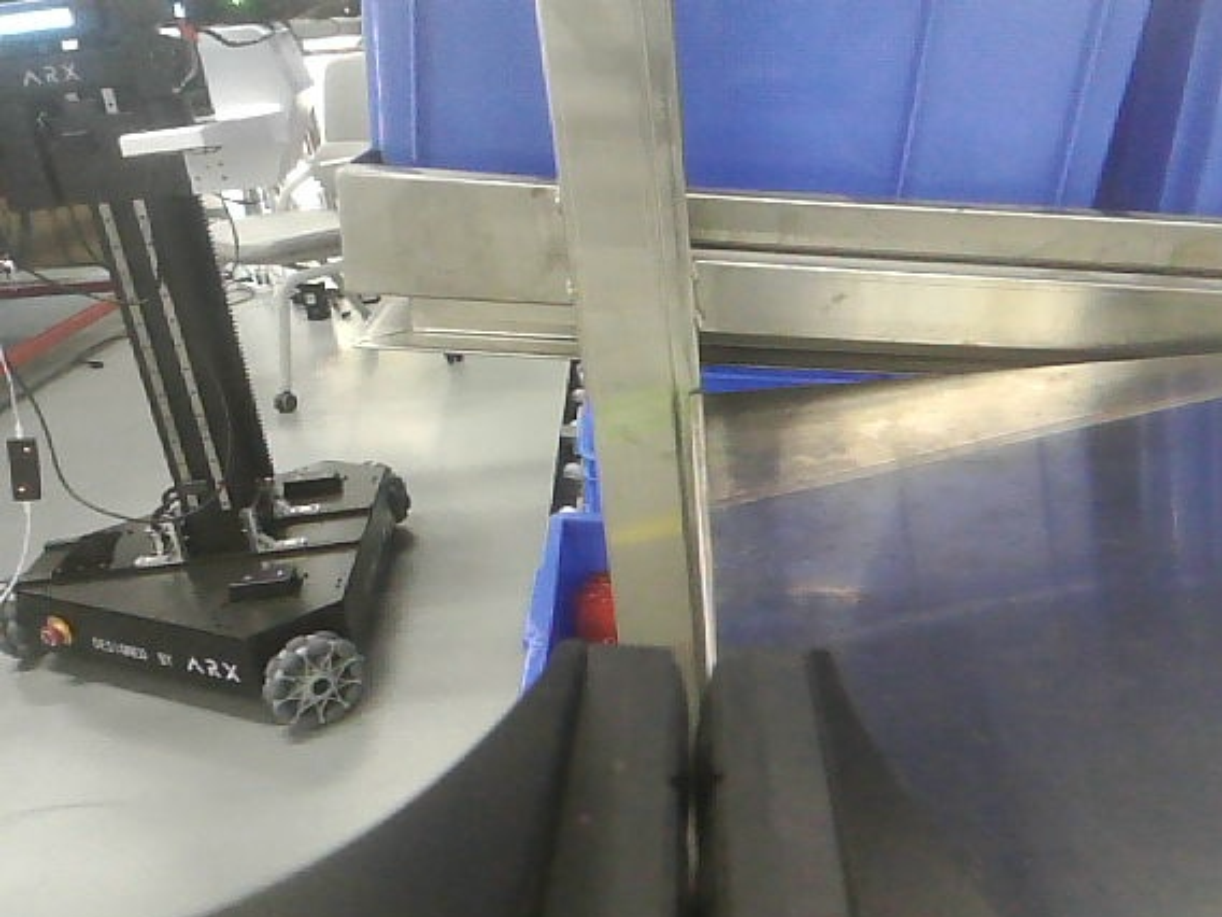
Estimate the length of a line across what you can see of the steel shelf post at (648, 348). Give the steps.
Real size ≈ 6.4 cm
Endpoints: (581, 354), (697, 345)
Size in the image = √((697 − 581)² + (354 − 345)²) = 116 px
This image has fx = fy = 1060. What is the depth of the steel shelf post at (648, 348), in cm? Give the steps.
Distance from the camera = focal length × real size / size in the image = 1060 × 6.4 / 116 = 58.5 cm
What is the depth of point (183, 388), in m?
1.702
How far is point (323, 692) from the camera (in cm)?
162.3
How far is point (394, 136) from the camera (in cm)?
63.5
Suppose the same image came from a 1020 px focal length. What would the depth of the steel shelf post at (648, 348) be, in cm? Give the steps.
Distance from the camera = focal length × real size / size in the image = 1020 × 6.4 / 116 = 56.3 cm
